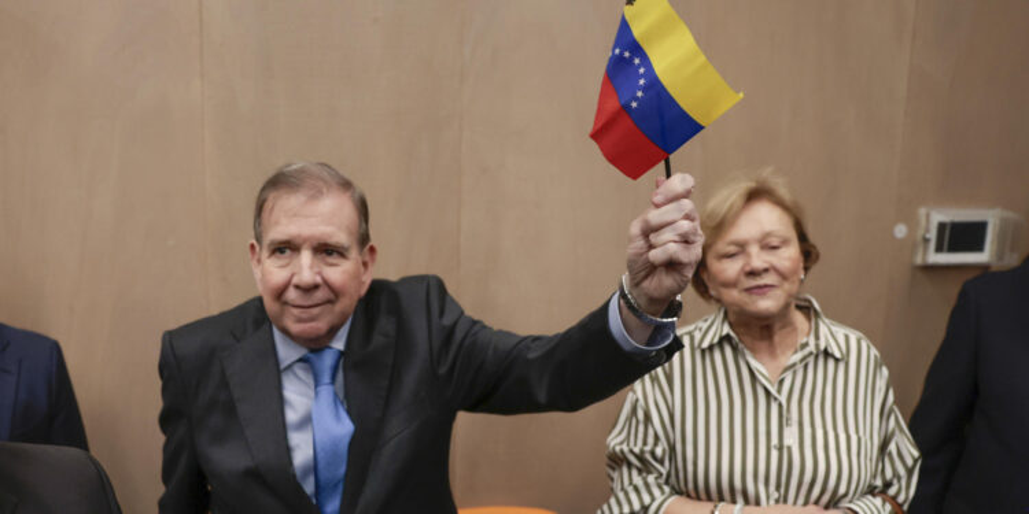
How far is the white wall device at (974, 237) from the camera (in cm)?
280.5
